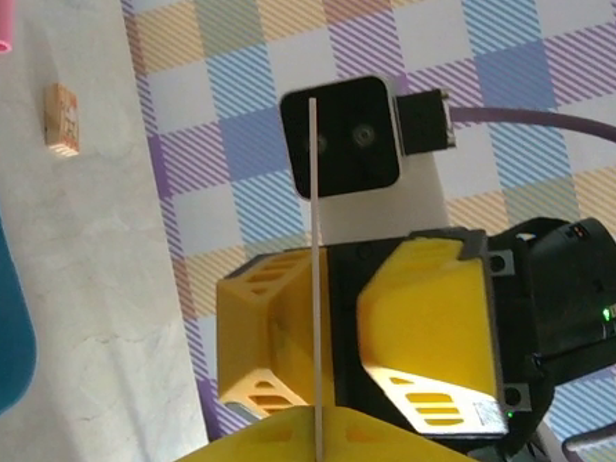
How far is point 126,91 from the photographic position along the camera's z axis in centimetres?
66.3

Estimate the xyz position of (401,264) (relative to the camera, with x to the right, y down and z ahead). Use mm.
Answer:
(24, 9, 140)

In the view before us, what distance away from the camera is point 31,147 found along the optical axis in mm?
459

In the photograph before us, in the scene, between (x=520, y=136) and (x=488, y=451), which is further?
(x=520, y=136)

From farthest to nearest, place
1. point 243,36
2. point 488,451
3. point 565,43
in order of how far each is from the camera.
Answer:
point 243,36
point 565,43
point 488,451

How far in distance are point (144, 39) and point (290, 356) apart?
744 millimetres

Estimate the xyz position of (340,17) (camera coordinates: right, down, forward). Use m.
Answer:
(0.044, -0.286, 0.725)

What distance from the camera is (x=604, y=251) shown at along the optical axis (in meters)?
0.24

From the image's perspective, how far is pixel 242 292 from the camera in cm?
13.6

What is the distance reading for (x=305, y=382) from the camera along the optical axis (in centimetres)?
13.7

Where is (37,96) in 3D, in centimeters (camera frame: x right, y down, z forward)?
(-24.0, -12.0, 48.2)

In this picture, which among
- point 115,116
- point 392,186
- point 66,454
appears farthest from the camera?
point 115,116

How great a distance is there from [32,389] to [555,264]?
370 millimetres

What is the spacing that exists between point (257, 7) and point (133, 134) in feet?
0.83

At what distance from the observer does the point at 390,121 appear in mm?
194

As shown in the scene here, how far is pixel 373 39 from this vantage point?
719mm

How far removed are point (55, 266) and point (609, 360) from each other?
1.356 feet

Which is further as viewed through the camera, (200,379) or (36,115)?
(200,379)

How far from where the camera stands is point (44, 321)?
1.418 feet

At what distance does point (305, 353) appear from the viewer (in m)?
0.14

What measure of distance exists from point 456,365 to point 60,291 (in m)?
0.42

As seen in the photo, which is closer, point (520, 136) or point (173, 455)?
point (173, 455)

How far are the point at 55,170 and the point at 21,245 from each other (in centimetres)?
9.2
